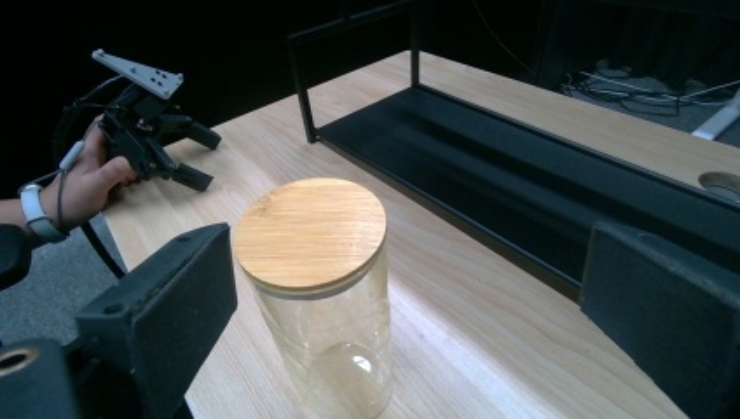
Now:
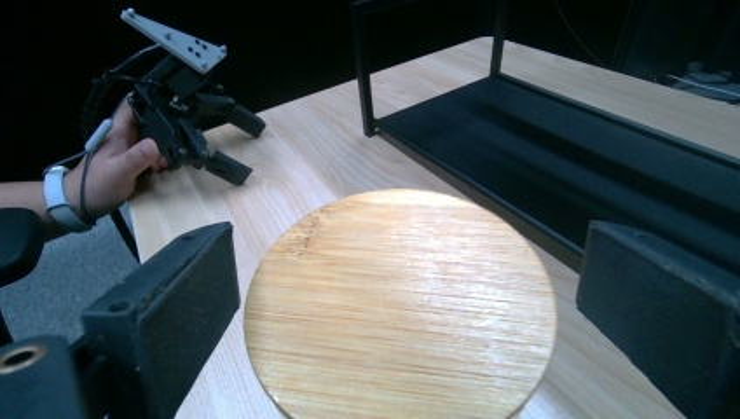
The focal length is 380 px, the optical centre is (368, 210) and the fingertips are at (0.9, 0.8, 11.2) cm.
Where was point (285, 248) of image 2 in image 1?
[245, 218]
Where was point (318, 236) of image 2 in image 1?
[271, 207]
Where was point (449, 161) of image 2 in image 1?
[377, 161]
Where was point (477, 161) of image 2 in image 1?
[400, 160]
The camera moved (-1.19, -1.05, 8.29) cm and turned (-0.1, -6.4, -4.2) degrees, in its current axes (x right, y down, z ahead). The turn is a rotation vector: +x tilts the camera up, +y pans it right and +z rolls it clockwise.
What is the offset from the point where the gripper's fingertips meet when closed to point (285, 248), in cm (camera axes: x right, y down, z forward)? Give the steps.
In image 1: (245, 218)
Lens distortion: small
Corrected for the turn = (245, 218) rotated by (0.1, 6.4, 4.2) degrees = (290, 210)
Disparity in y = 210 − 248 = -38 px
Pixels from centre = 210 − 210 = 0 px
Depth = (focal length × move down − pixels from centre × move ahead) ÷ disparity = (380 × (-1.05) − 0 × 8.29) ÷ (-38) = (-399 − 0) ÷ (-38) = -399 ÷ (-38) = 10.5 cm
Right of the camera = (x − centre x) × depth ÷ focal length = (285 − 368) × 10.5 ÷ 380 = -2.3 cm
Down from the camera = (y − centre y) × depth ÷ focal length = (248 − 210) × 10.5 ÷ 380 = 1.1 cm
Offset = (right, down, depth) − fingertips = (-2.3, 1.1, 10.5) − (0.9, 0.8, 11.2) = (-3.2, 0.3, -0.7) cm
If I closed now, would that point be between the fingertips? maybe
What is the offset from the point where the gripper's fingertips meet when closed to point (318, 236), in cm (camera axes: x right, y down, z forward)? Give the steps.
In image 1: (271, 207)
Lens distortion: small
Corrected for the turn = (271, 207) rotated by (0.1, 6.4, 4.2) degrees = (316, 201)
Disparity in y = 201 − 236 = -35 px
Pixels from centre = 201 − 210 = -9 px
Depth = (focal length × move down − pixels from centre × move ahead) ÷ disparity = (380 × (-1.05) − (-9) × 8.29) ÷ (-35) = (-399 − (-74.61)) ÷ (-35) = -324.39 ÷ (-35) = 9.3 cm
Right of the camera = (x − centre x) × depth ÷ focal length = (318 − 368) × 9.3 ÷ 380 = -1.2 cm
Down from the camera = (y − centre y) × depth ÷ focal length = (236 − 210) × 9.3 ÷ 380 = 0.6 cm
Offset = (right, down, depth) − fingertips = (-1.2, 0.6, 9.3) − (0.9, 0.8, 11.2) = (-2.1, -0.2, -1.9) cm
If I closed now, would that point be between the fingertips? maybe
